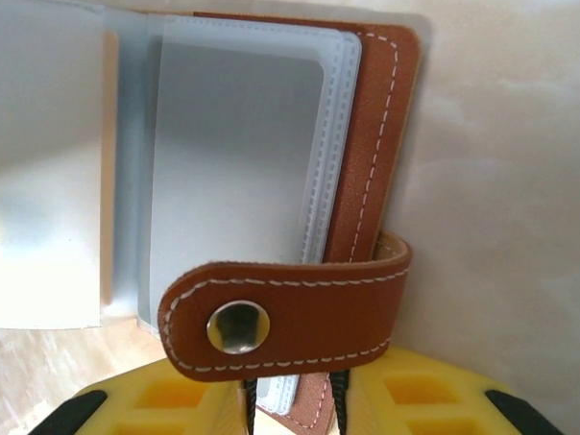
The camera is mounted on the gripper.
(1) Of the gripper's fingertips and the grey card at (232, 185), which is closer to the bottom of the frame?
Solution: The gripper's fingertips
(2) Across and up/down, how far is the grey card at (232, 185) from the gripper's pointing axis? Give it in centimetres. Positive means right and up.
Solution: -1.5, 3.8
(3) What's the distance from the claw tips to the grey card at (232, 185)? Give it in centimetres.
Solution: 4.4
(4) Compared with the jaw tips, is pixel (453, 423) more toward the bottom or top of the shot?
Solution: Bottom
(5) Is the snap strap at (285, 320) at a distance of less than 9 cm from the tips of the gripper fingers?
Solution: Yes
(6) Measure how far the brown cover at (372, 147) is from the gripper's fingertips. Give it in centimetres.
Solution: 5.3
